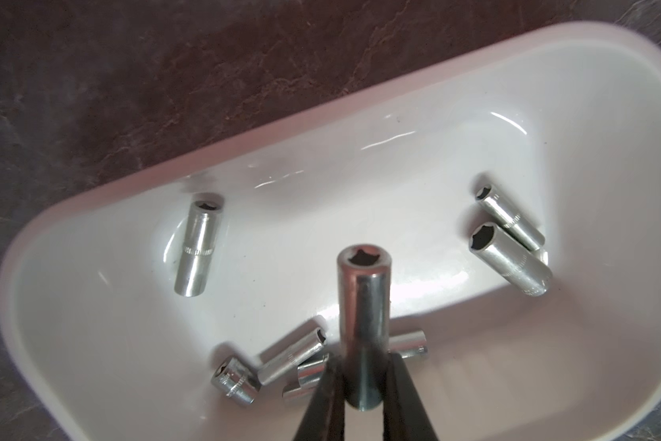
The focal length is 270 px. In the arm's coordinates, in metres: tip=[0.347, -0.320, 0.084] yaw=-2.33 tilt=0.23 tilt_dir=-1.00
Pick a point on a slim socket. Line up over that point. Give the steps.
Slim socket: pixel (495, 246)
Going straight down, the gripper lands at: (358, 277)
Offset right in the picture ≈ 0.072 m
Offset up in the picture ≈ 0.023 m
Picture right, in the arm's axes = (cos(yaw), sin(yaw)) = (cos(-2.33), sin(-2.33)) = (-0.688, -0.725)
Picture up, in the arm's axes = (-sin(yaw), cos(yaw)) = (0.725, -0.688)
Move = offset right · picture right + offset up · picture up = 0.072 · (-0.688, -0.725) + 0.023 · (0.725, -0.688) = (-0.033, -0.068) m
New position = tip + move = (0.347, -0.320) + (-0.033, -0.068) = (0.314, -0.388) m
Distance to move = √((-0.033)² + (-0.068)²) = 0.076 m
Lined up before moving (within 0.02 m)? 0.076 ≥ 0.02, so no
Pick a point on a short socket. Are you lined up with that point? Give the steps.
Short socket: pixel (233, 379)
Going straight down, the gripper lands at: (358, 277)
Offset right in the picture ≈ -0.079 m
Offset up in the picture ≈ -0.059 m
Picture right, in the arm's axes = (cos(yaw), sin(yaw)) = (cos(-2.33), sin(-2.33)) = (-0.688, -0.725)
Picture up, in the arm's axes = (-sin(yaw), cos(yaw)) = (0.725, -0.688)
Move = offset right · picture right + offset up · picture up = -0.079 · (-0.688, -0.725) + (-0.059) · (0.725, -0.688) = (0.012, 0.098) m
New position = tip + move = (0.347, -0.320) + (0.012, 0.098) = (0.359, -0.222) m
Distance to move = √(0.012² + 0.098²) = 0.099 m
Lined up (within 0.02 m)? 0.099 ≥ 0.02, so no
